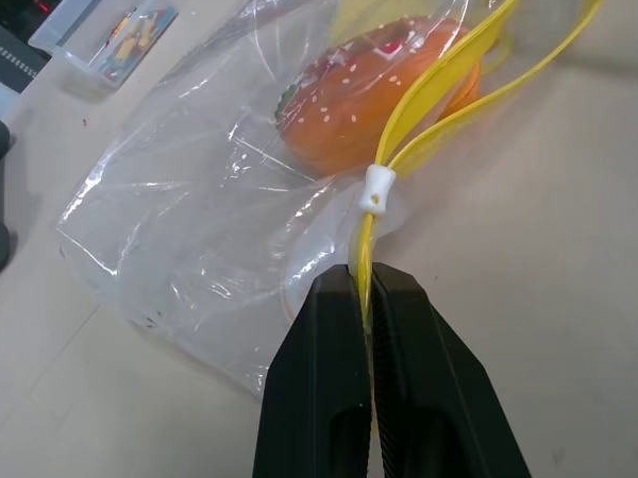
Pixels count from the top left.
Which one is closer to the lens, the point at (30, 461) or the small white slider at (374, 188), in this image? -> Closer: the small white slider at (374, 188)
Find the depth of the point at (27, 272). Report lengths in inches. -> It's about 10.6in away.
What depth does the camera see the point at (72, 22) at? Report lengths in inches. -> It's about 15.1in away.
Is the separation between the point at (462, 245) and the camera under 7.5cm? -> no
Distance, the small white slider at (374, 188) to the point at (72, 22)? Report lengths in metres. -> Roughly 0.415m in a straight line.
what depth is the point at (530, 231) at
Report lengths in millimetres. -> 117mm, roughly.
